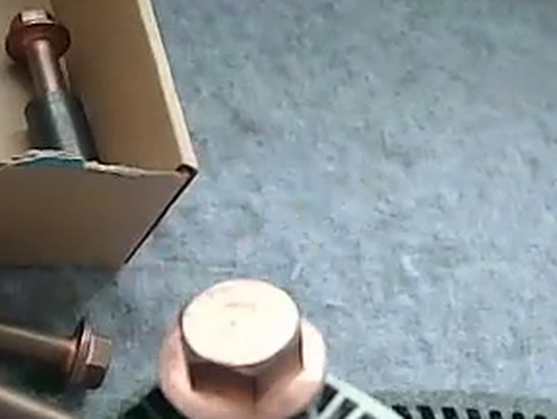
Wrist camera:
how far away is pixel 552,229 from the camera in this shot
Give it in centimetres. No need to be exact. Roughly 40 cm
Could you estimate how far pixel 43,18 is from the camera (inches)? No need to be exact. Roughly 11 in
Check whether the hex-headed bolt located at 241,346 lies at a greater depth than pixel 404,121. Nope
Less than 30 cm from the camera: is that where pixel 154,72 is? Yep
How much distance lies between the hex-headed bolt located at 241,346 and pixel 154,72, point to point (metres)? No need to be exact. Roughly 0.16 m
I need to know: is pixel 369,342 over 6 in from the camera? Yep
